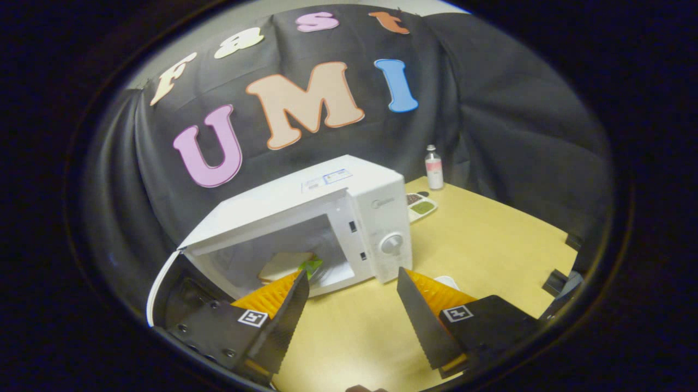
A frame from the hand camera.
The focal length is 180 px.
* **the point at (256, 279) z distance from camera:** 0.36 m.
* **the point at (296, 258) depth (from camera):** 0.36 m.
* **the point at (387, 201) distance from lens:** 0.24 m.
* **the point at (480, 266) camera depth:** 0.27 m.
